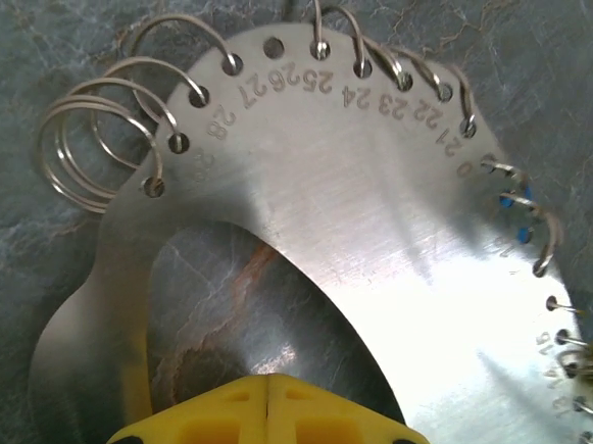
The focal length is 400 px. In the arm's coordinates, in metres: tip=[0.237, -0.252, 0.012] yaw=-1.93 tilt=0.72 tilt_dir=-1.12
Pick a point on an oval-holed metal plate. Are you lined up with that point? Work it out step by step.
Oval-holed metal plate: at (351, 173)
Where the gripper would land if lowered straight down: (256, 389)
Gap right in the image: about 0.011 m
Gap up in the image: about 0.049 m
Image right, in the arm's axes = (cos(yaw), sin(yaw)) = (cos(-1.93), sin(-1.93)) = (-0.352, -0.936)
Image up, in the arm's axes = (-sin(yaw), cos(yaw)) = (0.936, -0.352)
Move = gap right * image right + gap up * image up = 0.011 * (-0.352, -0.936) + 0.049 * (0.936, -0.352) = (0.042, -0.028) m
New position = tip + move = (0.237, -0.252) + (0.042, -0.028) = (0.279, -0.280) m
Distance to move = sqrt(0.042^2 + (-0.028)^2) = 0.050 m
Lined up (within 0.02 m)? 0.050 >= 0.02, so no
